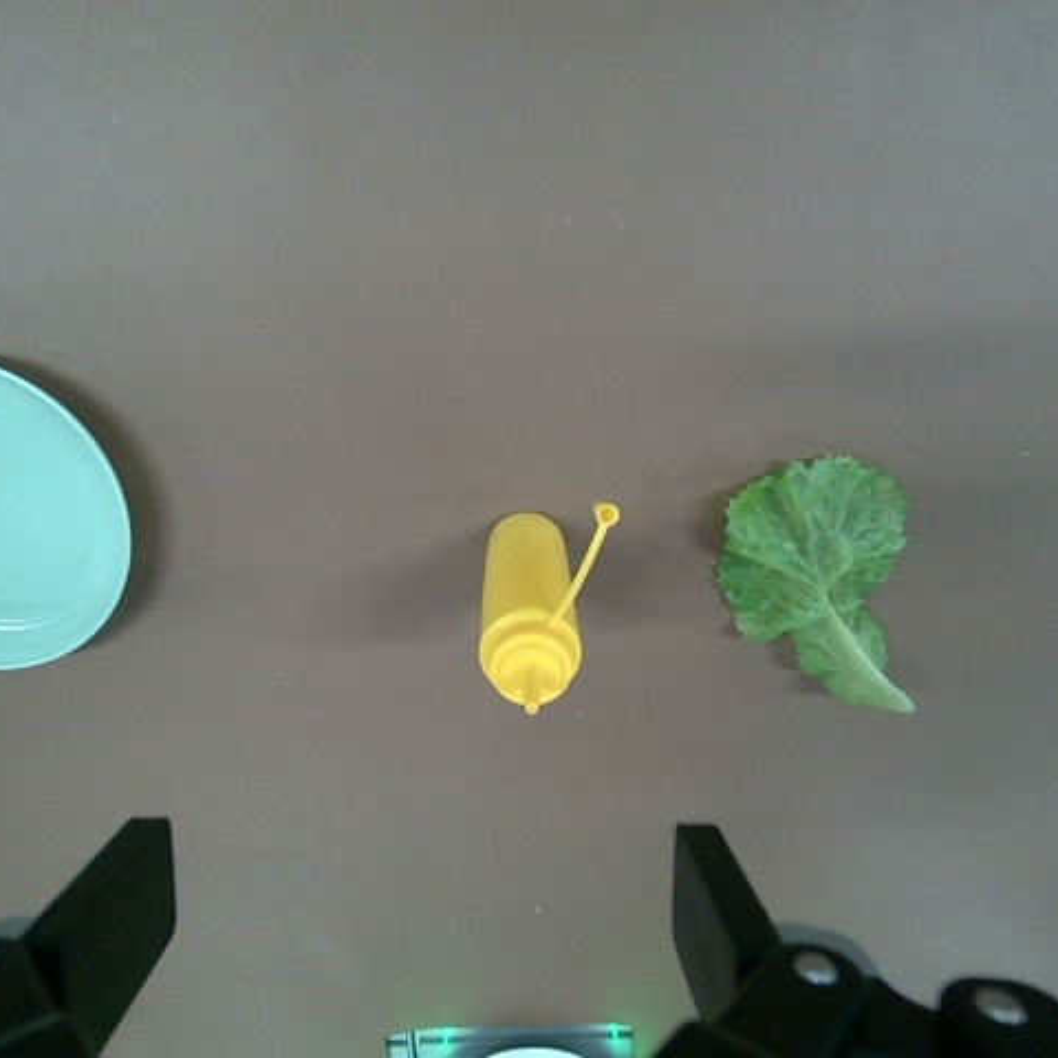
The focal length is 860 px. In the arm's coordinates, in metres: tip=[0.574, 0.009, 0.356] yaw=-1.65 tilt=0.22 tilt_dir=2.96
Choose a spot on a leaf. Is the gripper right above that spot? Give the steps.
Leaf: pixel (814, 569)
Spot straight below the gripper: (476, 435)
Error right in the picture ≈ 0.198 m
Error up in the picture ≈ -0.078 m
Picture right, in the arm's axes = (cos(yaw), sin(yaw)) = (cos(-1.65), sin(-1.65)) = (-0.079, -0.997)
Picture up, in the arm's axes = (-sin(yaw), cos(yaw)) = (0.997, -0.079)
Move = error right × picture right + error up × picture up = 0.198 × (-0.079, -0.997) + (-0.078) × (0.997, -0.079) = (-0.093, -0.191) m
Target = tip + move = (0.574, 0.009) + (-0.093, -0.191) = (0.481, -0.182) m
Length of the move = √((-0.093)² + (-0.191)²) = 0.212 m
Lined up (within 0.02 m)? 0.212 ≥ 0.02, so no
